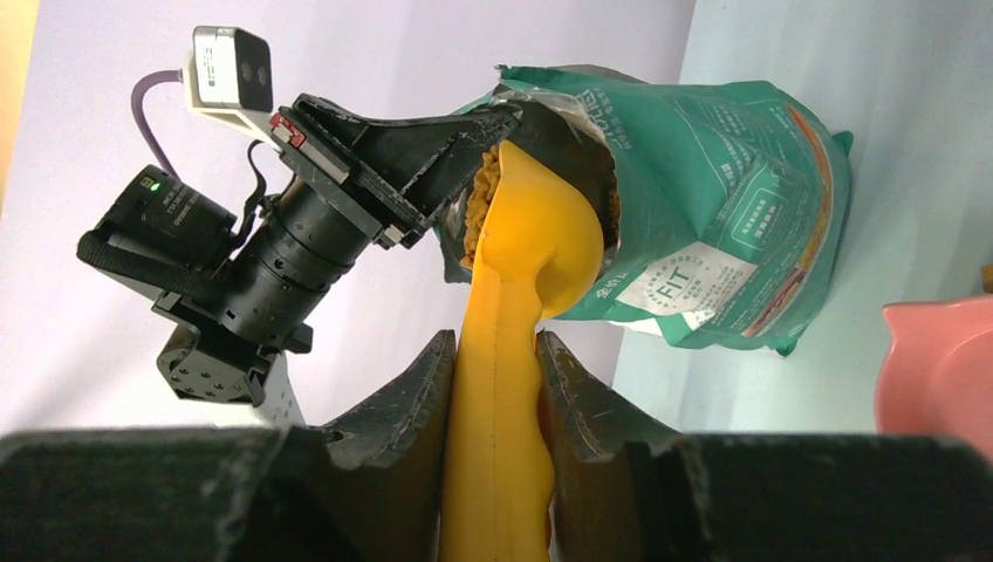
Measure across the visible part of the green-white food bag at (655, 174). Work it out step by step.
Physical size ≈ 14.7 cm
Opposite edges: (646, 330), (661, 86)
Apparent size = √((661 - 646)² + (330 - 86)²) = 244 px
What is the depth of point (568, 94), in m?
0.254
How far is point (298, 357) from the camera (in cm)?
78.8
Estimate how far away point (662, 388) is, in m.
0.677
